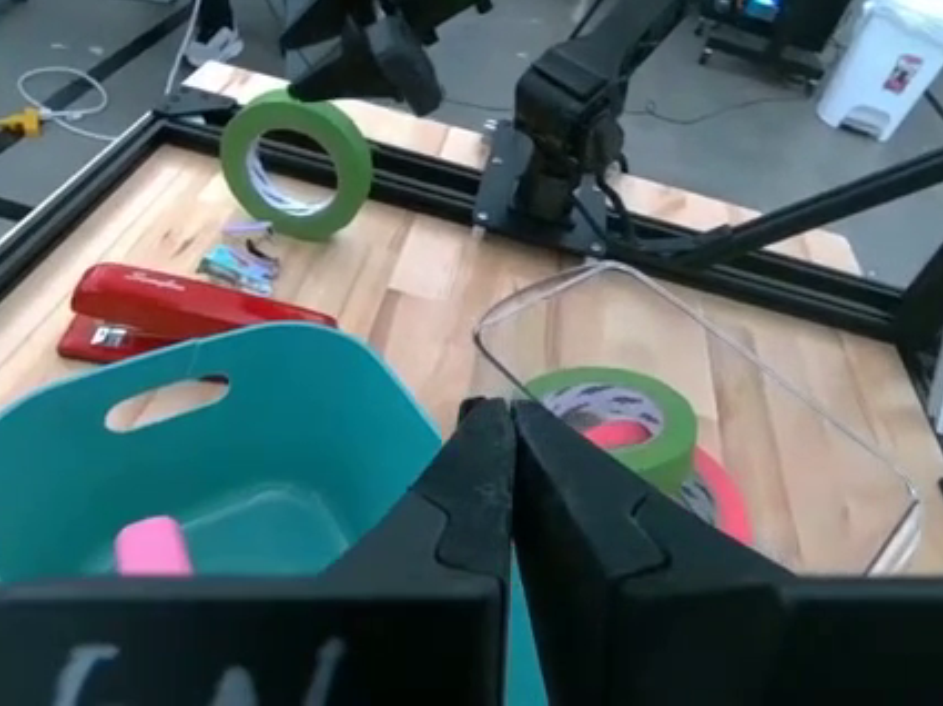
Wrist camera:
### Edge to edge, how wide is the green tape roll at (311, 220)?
Approx. 11.9 cm.

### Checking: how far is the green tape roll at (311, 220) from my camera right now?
Approx. 59.9 cm.

